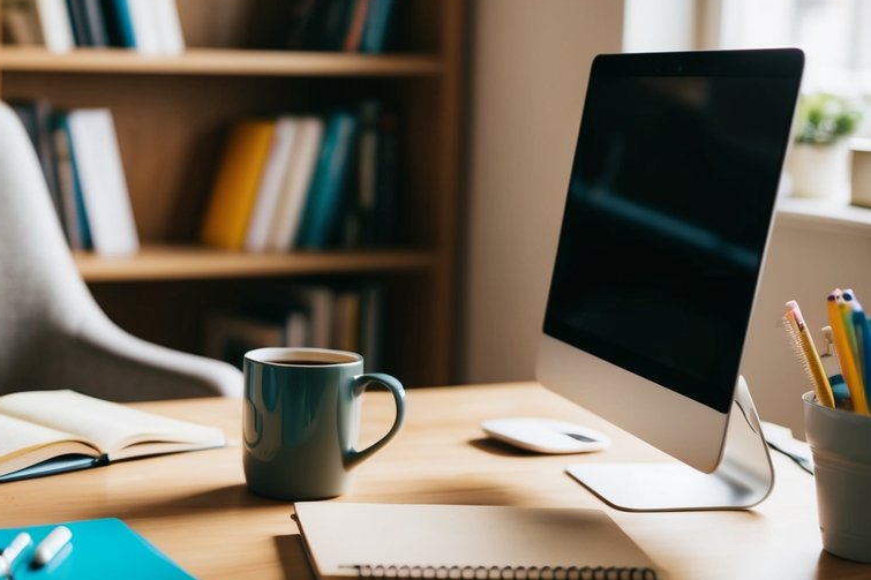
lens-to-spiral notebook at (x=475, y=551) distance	1.4 m
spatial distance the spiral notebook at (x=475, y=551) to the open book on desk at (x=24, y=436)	0.4 m
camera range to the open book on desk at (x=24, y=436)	1.6 m
